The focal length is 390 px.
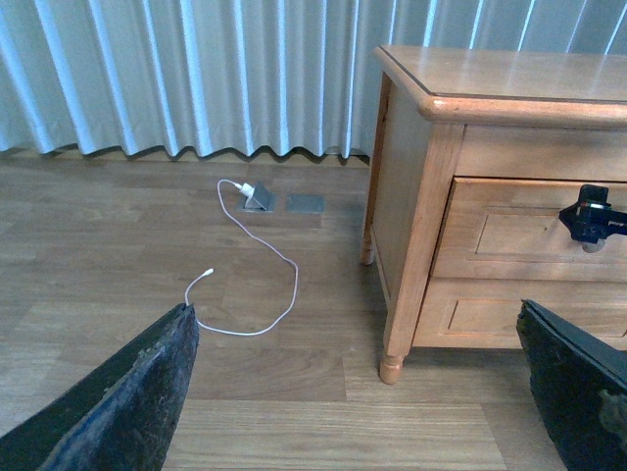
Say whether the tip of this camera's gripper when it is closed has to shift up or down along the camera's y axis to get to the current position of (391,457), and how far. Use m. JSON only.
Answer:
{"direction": "down", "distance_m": 0.311}

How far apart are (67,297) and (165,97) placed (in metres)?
0.809

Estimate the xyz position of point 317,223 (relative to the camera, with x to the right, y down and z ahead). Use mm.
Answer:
(14, -54, 1175)

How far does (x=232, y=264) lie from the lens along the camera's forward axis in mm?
1002

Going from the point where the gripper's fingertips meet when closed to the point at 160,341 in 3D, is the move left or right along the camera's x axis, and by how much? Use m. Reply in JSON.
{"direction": "left", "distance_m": 0.041}

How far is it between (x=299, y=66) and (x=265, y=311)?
92.9cm

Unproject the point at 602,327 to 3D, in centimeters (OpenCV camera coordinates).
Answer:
(45.3, 13.4, 60.7)

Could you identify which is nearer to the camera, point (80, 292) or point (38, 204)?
point (80, 292)

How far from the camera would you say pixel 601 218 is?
0.430m

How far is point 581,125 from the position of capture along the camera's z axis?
41.2 centimetres

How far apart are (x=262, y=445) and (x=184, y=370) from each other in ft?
1.948

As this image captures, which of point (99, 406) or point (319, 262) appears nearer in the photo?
point (99, 406)

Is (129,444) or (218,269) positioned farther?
(218,269)

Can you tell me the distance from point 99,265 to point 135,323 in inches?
9.93

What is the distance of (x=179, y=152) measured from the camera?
5.045 feet

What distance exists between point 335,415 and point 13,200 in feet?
4.041

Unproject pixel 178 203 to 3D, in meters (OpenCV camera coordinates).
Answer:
(-0.433, -0.121, 1.258)

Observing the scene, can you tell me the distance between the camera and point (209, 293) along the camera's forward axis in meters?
0.909

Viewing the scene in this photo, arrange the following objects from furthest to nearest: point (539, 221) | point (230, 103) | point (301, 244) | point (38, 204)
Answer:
point (230, 103) > point (38, 204) > point (301, 244) > point (539, 221)

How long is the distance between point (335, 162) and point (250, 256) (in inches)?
27.19

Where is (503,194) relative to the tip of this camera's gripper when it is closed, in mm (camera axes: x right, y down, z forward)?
(223, -78, 373)

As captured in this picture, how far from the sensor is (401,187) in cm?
58.4

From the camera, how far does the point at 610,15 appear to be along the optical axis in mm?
1289

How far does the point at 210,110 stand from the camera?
1.458 m

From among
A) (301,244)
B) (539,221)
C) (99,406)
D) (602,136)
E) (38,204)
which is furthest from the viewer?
(38,204)

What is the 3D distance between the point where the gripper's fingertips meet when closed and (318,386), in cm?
64.8

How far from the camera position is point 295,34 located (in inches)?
51.79
